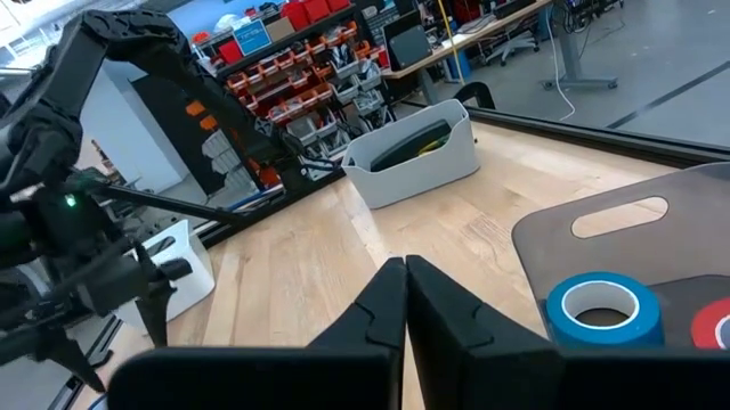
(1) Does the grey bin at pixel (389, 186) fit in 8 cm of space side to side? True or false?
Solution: False.
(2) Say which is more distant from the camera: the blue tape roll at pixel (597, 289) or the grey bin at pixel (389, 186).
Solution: The grey bin.
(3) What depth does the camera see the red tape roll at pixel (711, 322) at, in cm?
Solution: 19.6 cm.
